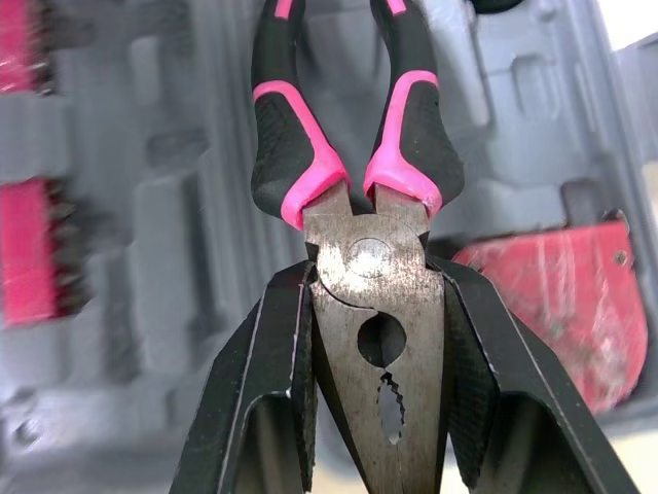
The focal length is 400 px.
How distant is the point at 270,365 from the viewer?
2.37 inches

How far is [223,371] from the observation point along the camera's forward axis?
6.2 centimetres

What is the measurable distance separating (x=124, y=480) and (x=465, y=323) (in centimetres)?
12.2

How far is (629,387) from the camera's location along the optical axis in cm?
12.2

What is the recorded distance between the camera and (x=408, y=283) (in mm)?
77

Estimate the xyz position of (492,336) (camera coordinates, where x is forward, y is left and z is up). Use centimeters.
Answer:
(6.3, -2.6, -1.4)

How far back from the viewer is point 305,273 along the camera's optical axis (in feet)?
0.274

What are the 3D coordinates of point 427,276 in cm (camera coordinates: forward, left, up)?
(7.7, -1.9, -0.5)

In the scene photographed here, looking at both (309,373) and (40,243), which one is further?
(40,243)

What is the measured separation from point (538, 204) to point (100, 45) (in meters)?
0.164

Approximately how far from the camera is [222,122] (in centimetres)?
13.1

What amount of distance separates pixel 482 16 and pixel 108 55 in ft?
0.440

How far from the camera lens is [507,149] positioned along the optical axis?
0.132 m

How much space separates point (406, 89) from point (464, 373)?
0.223 ft

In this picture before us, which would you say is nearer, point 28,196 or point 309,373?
point 309,373

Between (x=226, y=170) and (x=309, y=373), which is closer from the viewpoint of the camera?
(x=309, y=373)

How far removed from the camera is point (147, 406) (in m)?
0.131
